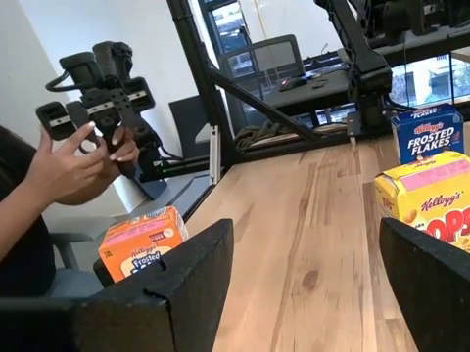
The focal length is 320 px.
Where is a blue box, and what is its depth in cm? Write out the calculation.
Location: (427, 128)
Edge pixels: (395, 139), (462, 126)
Span in the image = sqrt((462 - 395)^2 + (139 - 126)^2) = 68 px
Real span: about 7.7 cm
Depth = focal length * real span / span in the image = 320 * 7.7 / 68 = 36.2 cm
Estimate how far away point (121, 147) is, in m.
0.482
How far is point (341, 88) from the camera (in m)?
1.075
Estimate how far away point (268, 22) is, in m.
3.313
